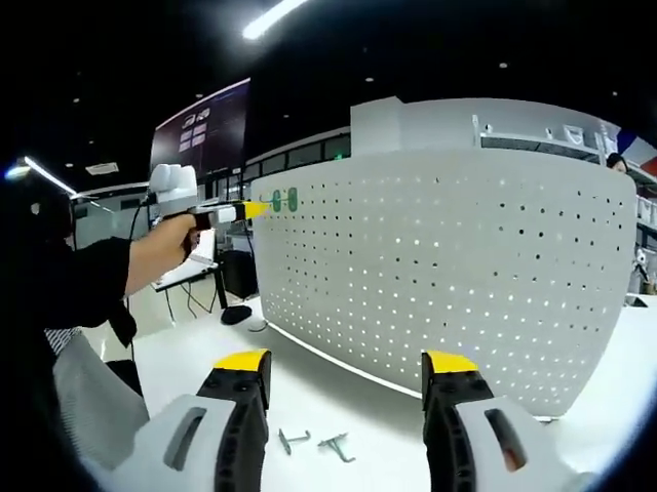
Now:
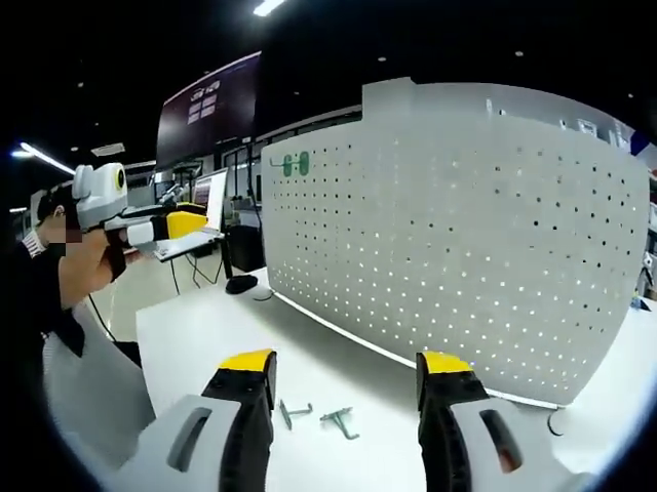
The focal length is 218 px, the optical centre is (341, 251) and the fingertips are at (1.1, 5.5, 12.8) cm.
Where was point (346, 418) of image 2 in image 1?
[342, 443]
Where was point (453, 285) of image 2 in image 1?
[442, 300]
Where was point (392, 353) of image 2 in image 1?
[386, 380]
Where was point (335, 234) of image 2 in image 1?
[325, 269]
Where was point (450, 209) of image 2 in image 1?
[435, 242]
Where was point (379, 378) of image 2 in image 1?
[374, 405]
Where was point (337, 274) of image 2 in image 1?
[328, 307]
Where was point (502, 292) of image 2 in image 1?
[492, 304]
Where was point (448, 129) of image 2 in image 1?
[432, 166]
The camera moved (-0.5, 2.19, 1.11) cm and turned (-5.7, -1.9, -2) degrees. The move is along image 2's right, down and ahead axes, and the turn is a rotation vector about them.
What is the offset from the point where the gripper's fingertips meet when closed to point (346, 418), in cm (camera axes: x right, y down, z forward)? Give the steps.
Same point in image 1: (342, 443)
Lens distortion: too large to triangulate
Depth by eye ~ 22.0 cm
Right of the camera ~ 0.7 cm
Down from the camera ~ 21.7 cm
From the fingertips = (right, down, depth) - fingertips = (0.7, 21.7, 22.0) - (1.1, 5.5, 12.8) = (-0.4, 16.2, 9.2) cm
If I closed now, would that point be between the fingertips? no
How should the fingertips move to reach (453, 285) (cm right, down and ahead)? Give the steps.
Same point in image 1: (442, 300)
Lens distortion: too large to triangulate
Depth by eye ~ 24.4 cm
Right of the camera ~ 14.0 cm
Down from the camera ~ 4.3 cm
From the fingertips = (right, down, depth) - fingertips = (14.0, 4.3, 24.4) - (1.1, 5.5, 12.8) = (12.9, -1.2, 11.6) cm
If I closed now, would that point be between the fingertips? no
